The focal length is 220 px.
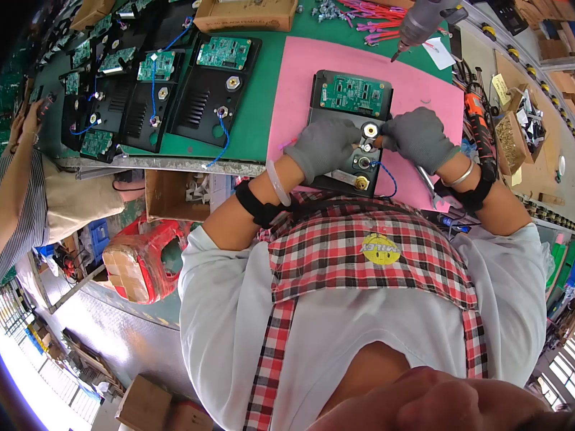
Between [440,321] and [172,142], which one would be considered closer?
[440,321]

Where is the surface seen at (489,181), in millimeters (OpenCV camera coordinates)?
(263, -44, 196)

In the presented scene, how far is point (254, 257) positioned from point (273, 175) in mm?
107

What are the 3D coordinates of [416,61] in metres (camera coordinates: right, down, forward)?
(0.250, -0.309, 0.304)

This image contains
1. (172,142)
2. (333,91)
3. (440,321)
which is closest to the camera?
(440,321)

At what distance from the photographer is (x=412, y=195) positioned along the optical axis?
0.366 meters

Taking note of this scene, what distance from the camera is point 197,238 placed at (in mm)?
290

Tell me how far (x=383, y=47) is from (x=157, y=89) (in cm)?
43.3

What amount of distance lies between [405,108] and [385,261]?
1.030ft

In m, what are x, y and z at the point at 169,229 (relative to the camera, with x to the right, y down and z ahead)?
(-0.558, 0.068, 0.934)

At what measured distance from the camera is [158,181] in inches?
29.54

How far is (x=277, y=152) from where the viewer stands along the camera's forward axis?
35.6cm

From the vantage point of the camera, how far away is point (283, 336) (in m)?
0.173

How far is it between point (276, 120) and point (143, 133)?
0.269 meters

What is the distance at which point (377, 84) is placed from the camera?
0.902 ft

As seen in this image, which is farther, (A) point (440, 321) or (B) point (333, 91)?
(B) point (333, 91)

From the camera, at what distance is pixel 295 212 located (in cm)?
35.8

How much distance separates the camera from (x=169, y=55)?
278 millimetres

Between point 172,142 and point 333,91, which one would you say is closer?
point 333,91

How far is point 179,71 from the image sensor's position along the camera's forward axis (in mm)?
300

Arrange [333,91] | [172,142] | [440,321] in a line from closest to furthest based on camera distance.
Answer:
[440,321]
[333,91]
[172,142]

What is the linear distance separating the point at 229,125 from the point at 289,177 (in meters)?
0.146

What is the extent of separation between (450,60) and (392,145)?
312 millimetres
